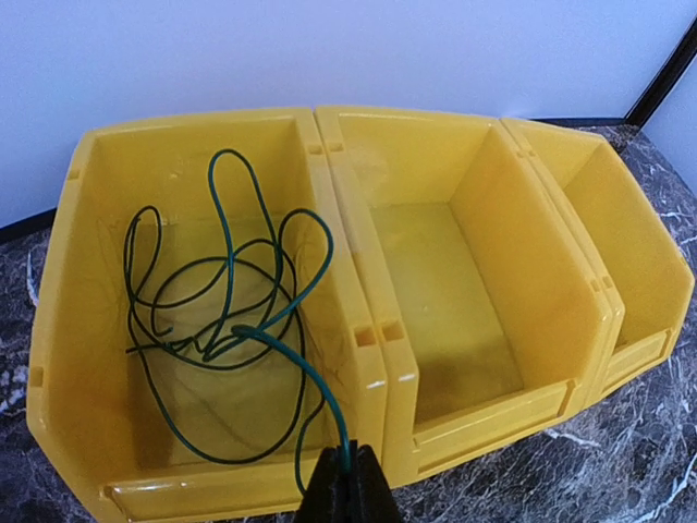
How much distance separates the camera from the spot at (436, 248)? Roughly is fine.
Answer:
24 centimetres.
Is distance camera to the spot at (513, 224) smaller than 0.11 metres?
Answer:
nope
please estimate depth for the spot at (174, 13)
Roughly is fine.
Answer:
Looks like 17 centimetres.
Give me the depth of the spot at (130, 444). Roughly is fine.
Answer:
I'd say 15 centimetres.
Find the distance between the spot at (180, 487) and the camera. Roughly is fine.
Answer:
11 centimetres.
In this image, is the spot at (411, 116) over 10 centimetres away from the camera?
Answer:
yep
